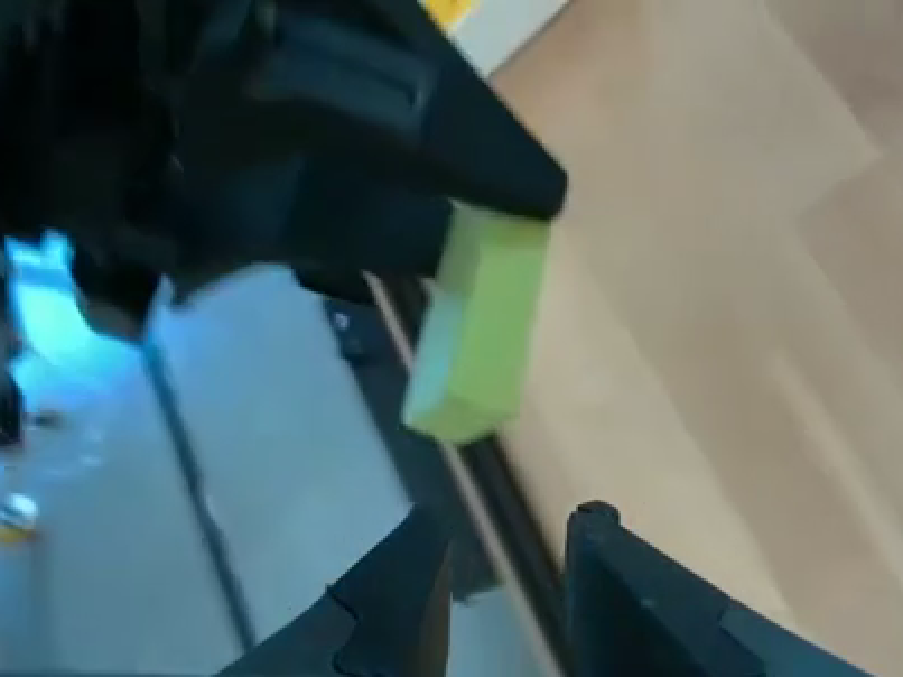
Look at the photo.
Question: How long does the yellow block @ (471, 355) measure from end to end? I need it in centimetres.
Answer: 4.9cm

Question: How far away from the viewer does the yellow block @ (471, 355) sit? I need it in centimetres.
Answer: 14.6cm

